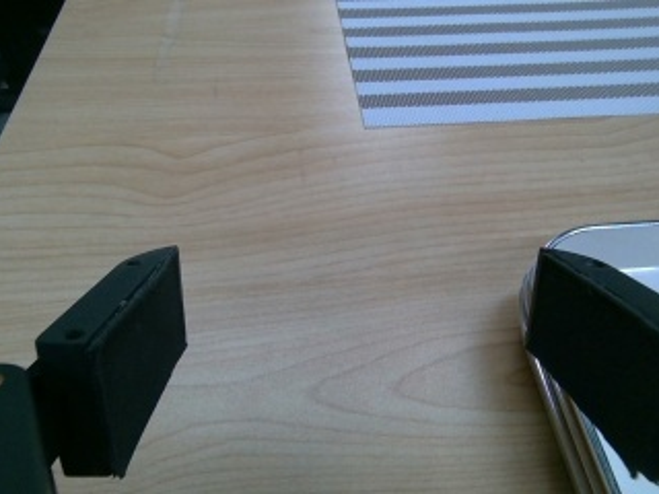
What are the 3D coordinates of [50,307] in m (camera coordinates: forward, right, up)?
(0.163, -0.104, -0.023)

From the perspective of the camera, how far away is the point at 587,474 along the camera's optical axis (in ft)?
0.392

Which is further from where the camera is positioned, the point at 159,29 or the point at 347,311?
the point at 159,29

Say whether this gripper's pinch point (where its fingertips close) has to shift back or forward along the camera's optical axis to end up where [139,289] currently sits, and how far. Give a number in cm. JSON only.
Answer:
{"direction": "back", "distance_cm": 3.8}

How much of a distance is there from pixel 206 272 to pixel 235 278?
1.2 cm

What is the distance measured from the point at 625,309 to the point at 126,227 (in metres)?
0.175

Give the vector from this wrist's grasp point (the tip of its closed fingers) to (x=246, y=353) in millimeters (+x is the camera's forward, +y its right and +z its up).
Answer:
(42, -36, -30)

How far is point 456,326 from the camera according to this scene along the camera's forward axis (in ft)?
0.538

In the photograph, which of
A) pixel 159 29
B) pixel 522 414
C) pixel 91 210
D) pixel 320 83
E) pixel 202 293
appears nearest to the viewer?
pixel 522 414

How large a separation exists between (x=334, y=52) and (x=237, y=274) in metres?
0.158

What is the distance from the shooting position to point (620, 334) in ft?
0.237

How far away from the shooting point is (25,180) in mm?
198

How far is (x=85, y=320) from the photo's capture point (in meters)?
0.066

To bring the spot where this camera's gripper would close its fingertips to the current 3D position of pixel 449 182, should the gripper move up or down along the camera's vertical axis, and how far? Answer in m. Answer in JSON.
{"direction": "up", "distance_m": 0.037}

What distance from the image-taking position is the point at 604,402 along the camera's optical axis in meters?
0.076

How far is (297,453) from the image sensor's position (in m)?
0.138

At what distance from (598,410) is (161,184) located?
181 mm

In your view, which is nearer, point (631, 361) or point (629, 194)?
point (631, 361)

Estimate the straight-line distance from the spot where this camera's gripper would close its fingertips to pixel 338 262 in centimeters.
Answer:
6.5

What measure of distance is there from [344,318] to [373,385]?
27 millimetres

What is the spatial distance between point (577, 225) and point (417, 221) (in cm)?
6.9

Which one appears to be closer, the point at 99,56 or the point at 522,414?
the point at 522,414

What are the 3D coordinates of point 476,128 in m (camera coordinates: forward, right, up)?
(0.227, 0.074, 0.060)

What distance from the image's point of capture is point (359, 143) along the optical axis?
21.8 cm

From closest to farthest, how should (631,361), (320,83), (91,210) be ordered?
(631,361)
(91,210)
(320,83)

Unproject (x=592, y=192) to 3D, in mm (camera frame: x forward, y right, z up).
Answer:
(204, 119, 25)

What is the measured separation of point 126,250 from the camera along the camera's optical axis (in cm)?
17.8
